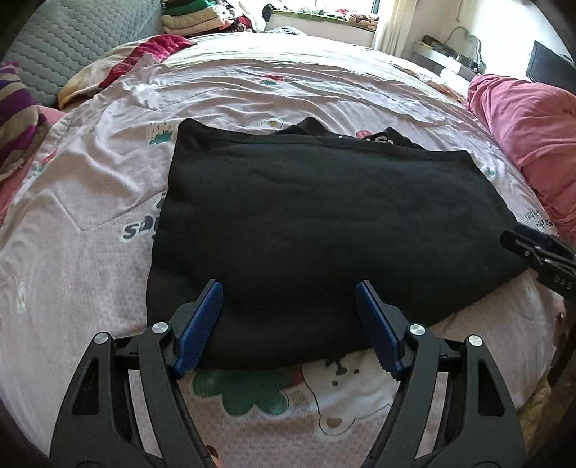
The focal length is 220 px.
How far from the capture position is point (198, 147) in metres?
0.183

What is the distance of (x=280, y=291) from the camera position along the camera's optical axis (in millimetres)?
118

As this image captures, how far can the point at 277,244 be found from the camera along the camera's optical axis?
133mm

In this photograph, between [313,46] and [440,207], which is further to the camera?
[313,46]

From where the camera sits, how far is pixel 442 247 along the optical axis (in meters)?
0.147

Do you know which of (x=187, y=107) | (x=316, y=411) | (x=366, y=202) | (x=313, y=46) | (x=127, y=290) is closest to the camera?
(x=316, y=411)

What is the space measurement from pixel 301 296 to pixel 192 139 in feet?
0.557

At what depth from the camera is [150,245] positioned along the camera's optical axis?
0.144 m

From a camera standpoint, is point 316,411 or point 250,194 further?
point 250,194

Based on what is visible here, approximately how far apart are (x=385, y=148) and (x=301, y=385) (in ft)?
0.844

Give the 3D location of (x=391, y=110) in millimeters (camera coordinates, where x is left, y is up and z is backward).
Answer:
(-202, 231, -353)

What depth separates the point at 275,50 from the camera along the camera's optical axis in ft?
2.097

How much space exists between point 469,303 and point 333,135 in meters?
0.238

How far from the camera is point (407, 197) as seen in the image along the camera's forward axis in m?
0.184

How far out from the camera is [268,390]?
0.098 meters

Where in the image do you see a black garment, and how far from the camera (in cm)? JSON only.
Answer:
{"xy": [324, 223], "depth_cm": 14.6}

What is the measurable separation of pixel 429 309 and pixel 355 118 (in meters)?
0.307

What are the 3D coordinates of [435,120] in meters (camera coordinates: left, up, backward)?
(-0.338, 0.250, -0.378)

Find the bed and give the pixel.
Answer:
[90, 179]
